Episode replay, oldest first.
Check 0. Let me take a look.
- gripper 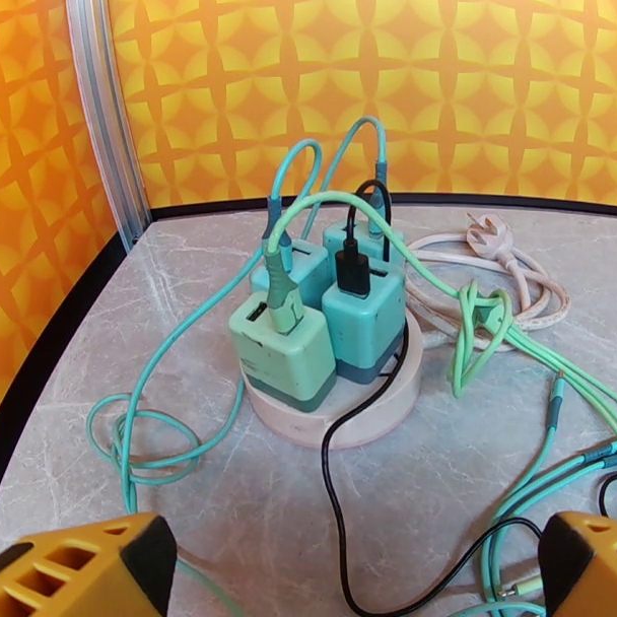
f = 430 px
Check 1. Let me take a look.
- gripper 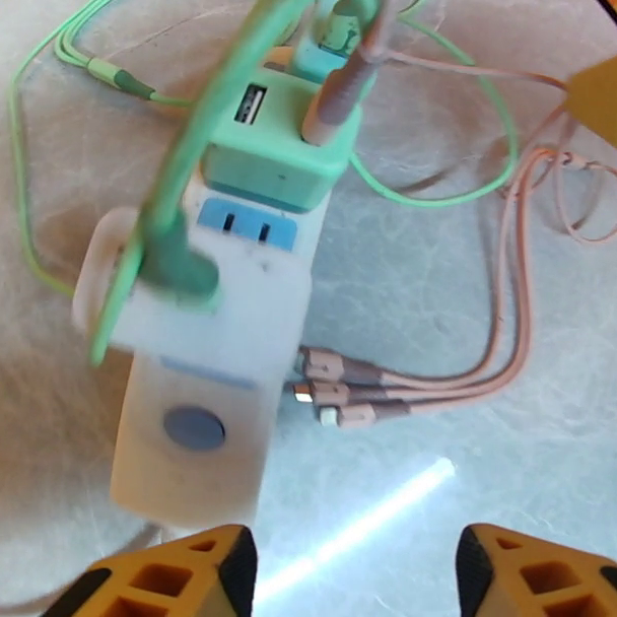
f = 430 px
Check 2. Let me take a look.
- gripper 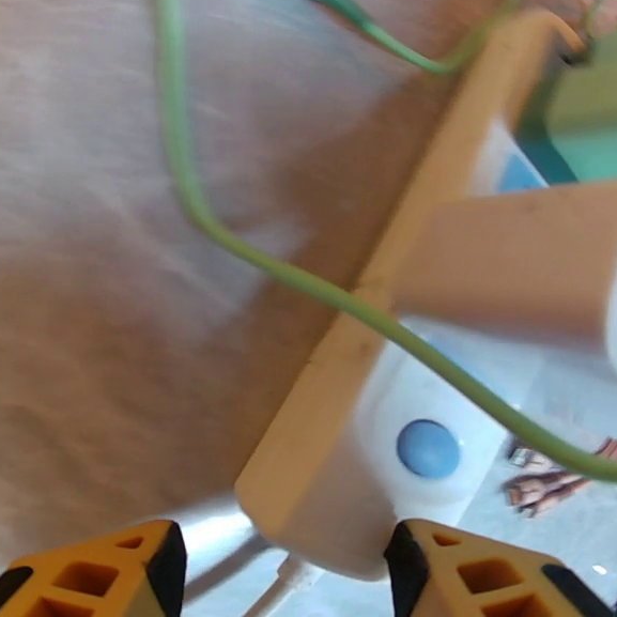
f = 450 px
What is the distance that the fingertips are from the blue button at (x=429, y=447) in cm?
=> 3.5 centimetres
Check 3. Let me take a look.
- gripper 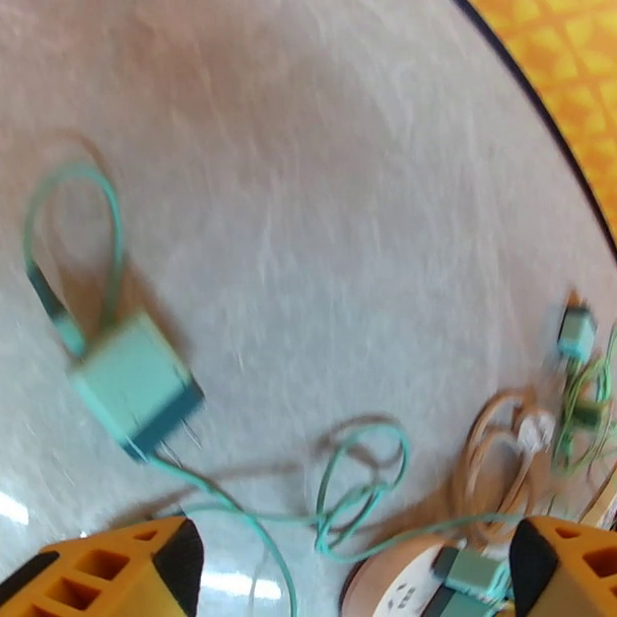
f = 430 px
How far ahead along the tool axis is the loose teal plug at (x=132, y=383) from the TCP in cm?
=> 5.5 centimetres
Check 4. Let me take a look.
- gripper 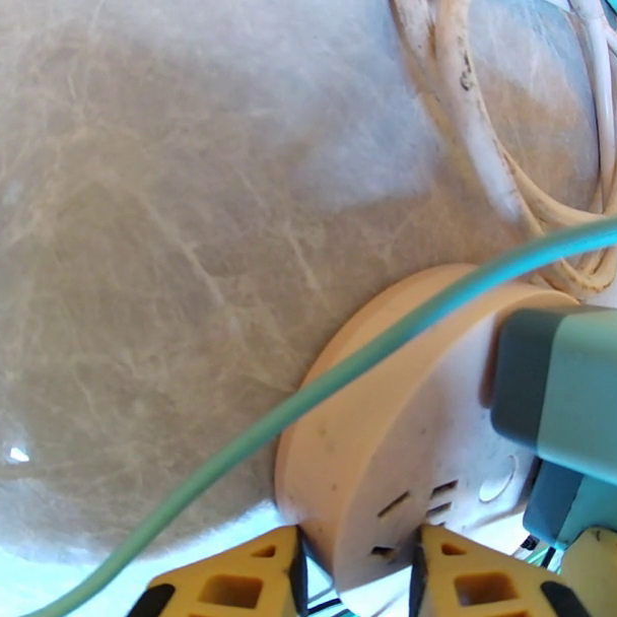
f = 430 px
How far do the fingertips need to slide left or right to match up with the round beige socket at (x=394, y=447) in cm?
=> 0.6 centimetres right
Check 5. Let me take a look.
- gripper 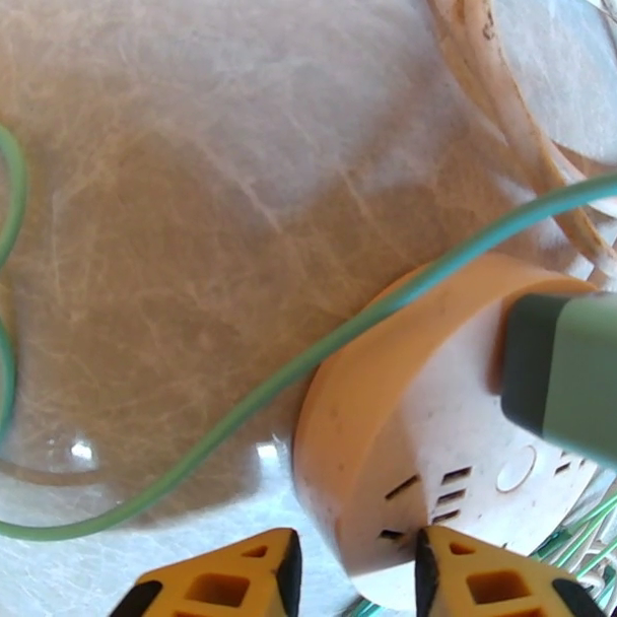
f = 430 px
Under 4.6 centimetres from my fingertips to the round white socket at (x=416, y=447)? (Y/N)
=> Y
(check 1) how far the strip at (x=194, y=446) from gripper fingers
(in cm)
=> 6.2 centimetres
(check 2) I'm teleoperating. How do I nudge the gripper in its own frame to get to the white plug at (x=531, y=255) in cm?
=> 3.9 centimetres right; 6.2 centimetres up; 0.4 centimetres forward
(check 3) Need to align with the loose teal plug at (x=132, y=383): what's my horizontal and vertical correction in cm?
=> 8.0 centimetres left; 0.2 centimetres up
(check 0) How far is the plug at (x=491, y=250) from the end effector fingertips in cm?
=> 26.1 centimetres
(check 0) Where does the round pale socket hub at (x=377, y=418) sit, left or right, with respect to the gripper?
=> Right
